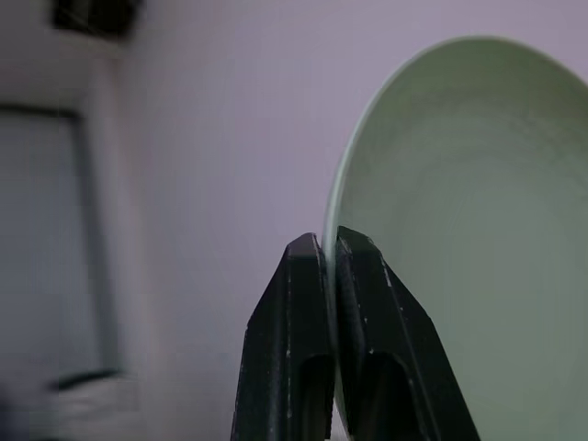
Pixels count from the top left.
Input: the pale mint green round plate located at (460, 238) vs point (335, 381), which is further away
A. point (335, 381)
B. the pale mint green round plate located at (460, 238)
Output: B. the pale mint green round plate located at (460, 238)
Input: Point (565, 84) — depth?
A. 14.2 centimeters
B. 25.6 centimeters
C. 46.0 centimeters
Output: A. 14.2 centimeters
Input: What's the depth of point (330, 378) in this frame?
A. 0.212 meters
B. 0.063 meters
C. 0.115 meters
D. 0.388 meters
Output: B. 0.063 meters
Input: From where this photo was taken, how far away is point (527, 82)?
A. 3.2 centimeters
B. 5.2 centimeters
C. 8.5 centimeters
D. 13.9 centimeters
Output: D. 13.9 centimeters
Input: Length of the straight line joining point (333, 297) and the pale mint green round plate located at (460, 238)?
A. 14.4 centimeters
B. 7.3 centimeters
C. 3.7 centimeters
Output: B. 7.3 centimeters
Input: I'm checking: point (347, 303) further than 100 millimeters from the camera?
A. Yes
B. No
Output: B. No
